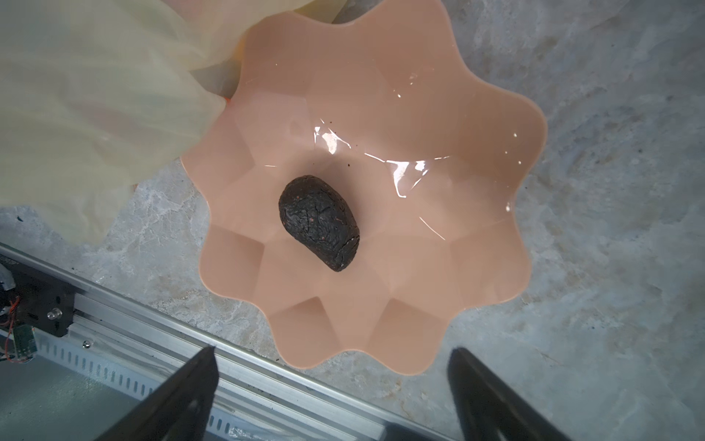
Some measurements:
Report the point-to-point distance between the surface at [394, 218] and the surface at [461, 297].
about 81 millimetres
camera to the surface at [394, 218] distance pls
about 228 millimetres
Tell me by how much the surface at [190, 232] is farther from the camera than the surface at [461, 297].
about 78 millimetres
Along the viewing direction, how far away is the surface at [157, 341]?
about 307 millimetres
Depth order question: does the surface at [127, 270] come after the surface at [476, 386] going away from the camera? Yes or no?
yes
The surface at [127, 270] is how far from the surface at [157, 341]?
about 91 millimetres
